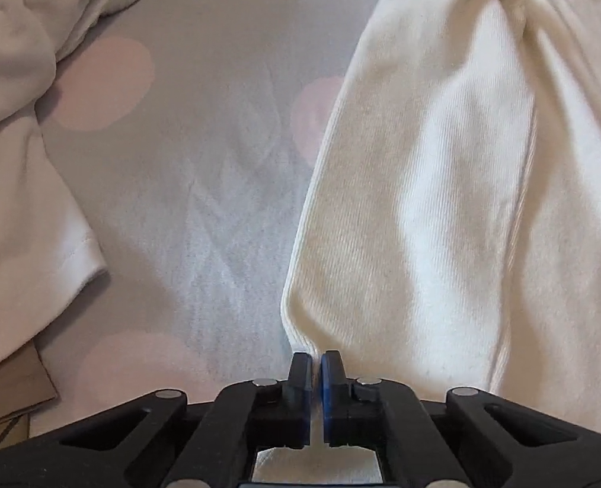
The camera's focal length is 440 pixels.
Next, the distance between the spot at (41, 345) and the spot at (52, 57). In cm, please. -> 15.2
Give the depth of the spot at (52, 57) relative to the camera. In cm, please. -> 19.9
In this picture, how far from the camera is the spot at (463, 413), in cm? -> 8.3
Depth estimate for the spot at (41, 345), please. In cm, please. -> 16.4
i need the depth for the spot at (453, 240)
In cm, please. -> 19.9
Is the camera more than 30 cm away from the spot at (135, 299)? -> no
